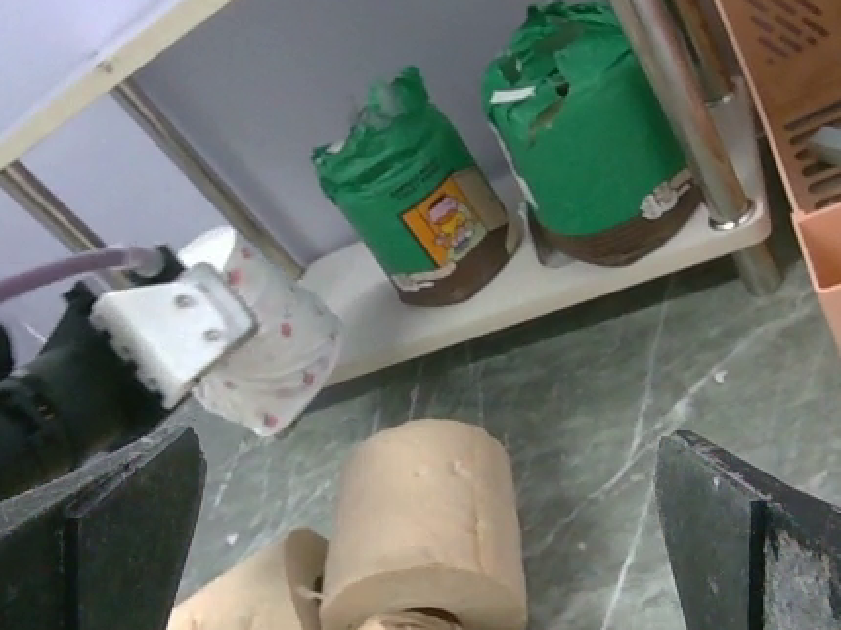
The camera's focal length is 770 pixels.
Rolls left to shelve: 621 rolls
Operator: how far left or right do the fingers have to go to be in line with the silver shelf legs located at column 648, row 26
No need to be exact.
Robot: Right 10 centimeters.
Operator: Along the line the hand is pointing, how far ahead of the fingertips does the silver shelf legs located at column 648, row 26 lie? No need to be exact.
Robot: ~31 centimeters.
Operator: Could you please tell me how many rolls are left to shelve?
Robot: There are 621 rolls left to shelve.
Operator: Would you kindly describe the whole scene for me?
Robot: Two rolls in torn green wrapping stand on a low white shelf with shiny metal posts, and plain tan rolls sit in front of it on a green marbled surface. On the left, a black and white mechanical arm is beside a white roll with a pinkish-red pattern. Part of a peach-coloured plastic container shows at the right edge, and dark gripper fingers appear at the bottom corners.
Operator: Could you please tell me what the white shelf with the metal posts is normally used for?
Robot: It is normally used for storing things and keeping them off the floor.
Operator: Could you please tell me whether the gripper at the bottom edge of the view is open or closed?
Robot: It is open.
